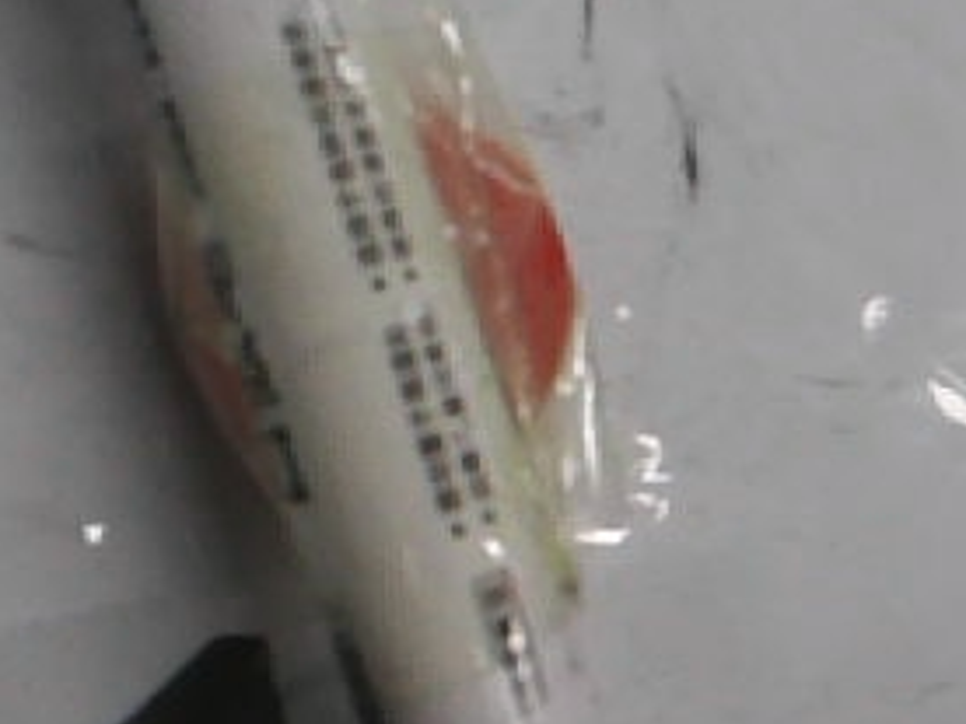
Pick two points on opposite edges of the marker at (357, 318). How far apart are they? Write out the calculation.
Physical span ≈ 3.1 cm
Edges: (199, 384), (555, 236)
Apparent span = sqrt((555 - 199)^2 + (384 - 236)^2) = 386 px
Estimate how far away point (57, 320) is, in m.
0.129
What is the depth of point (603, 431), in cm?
14.7
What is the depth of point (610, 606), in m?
0.146
